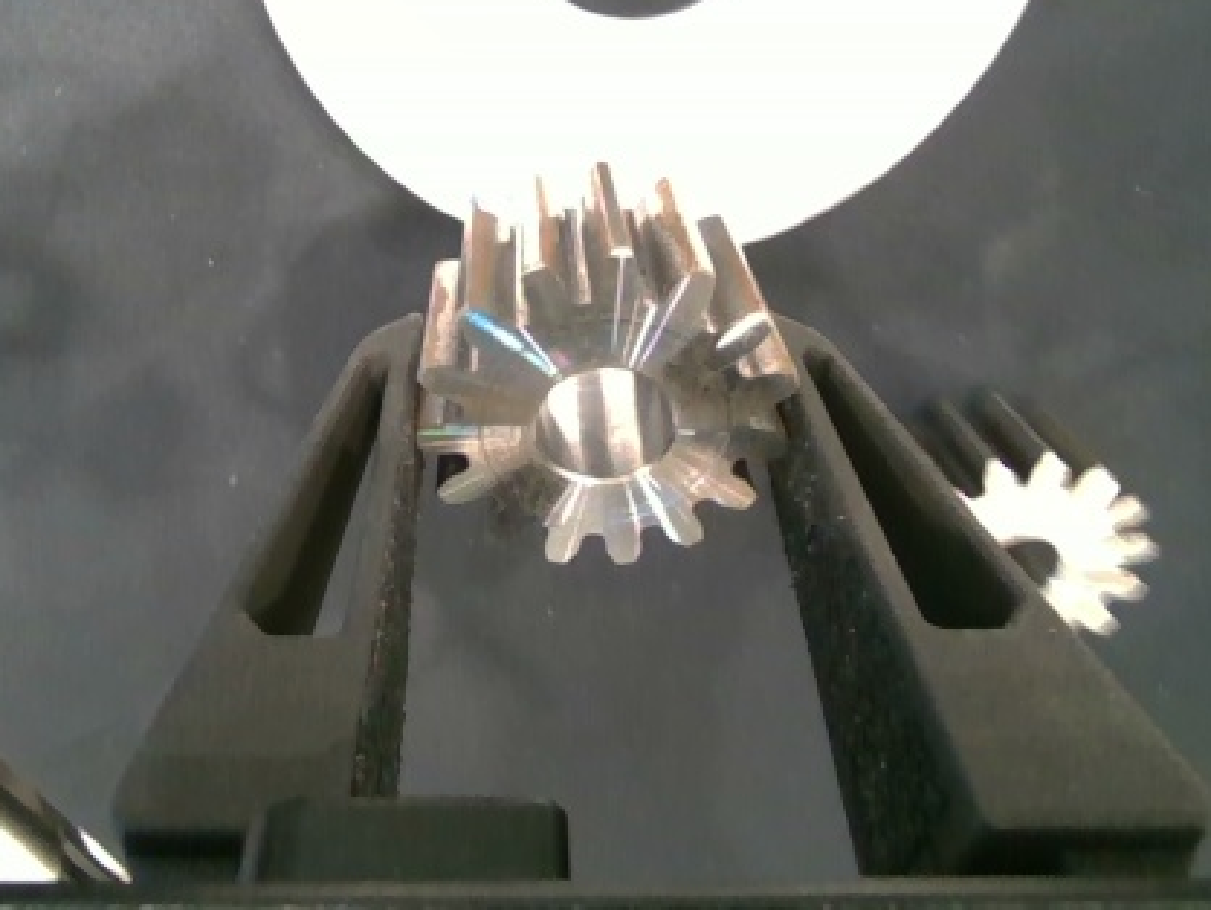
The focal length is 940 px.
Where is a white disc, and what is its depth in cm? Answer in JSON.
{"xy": [766, 94], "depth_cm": 16.9}
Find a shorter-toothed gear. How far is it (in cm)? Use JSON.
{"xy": [606, 357], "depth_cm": 10.1}
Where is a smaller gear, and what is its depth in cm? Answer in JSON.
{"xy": [1061, 514], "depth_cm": 17.6}
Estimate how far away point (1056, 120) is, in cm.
17.4
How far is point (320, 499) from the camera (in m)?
0.092
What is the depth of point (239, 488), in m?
0.220
